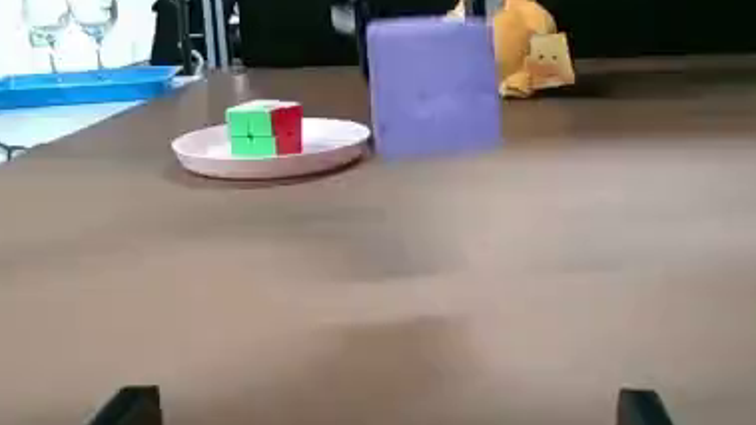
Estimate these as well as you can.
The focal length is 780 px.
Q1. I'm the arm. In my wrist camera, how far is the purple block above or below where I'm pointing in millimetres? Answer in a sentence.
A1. In the eye-in-hand camera, the up/down gap between the gripper's aim and the purple block is 60 millimeters up.

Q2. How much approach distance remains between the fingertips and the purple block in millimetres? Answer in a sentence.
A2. The remaining forward travel before the fingers are even with the purple block is 197 millimeters.

